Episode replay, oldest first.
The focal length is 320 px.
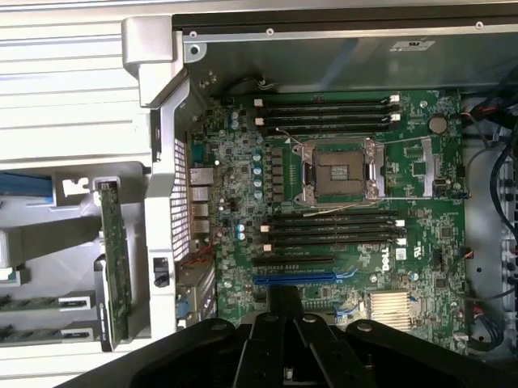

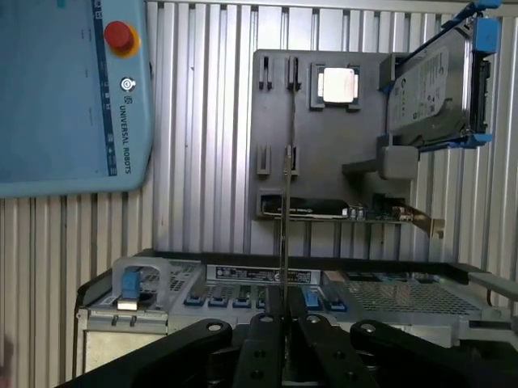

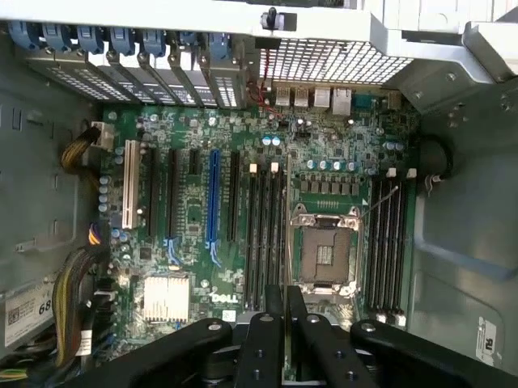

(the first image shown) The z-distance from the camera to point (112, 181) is 329 millimeters.
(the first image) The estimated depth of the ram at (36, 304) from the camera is 362 millimeters.
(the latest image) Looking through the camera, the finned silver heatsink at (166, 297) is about 323 millimeters away.
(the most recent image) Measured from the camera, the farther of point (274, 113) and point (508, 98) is point (274, 113).
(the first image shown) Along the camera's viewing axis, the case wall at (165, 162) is 222 millimeters out.
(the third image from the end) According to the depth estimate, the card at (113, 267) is 311 millimeters from the camera.
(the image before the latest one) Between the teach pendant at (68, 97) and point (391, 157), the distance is 364 millimeters.
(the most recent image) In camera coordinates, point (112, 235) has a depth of 315 millimeters.
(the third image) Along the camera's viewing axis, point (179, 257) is 325 millimeters out.
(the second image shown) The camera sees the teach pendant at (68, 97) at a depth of 373 millimeters.
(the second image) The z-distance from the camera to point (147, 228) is 412 millimeters.
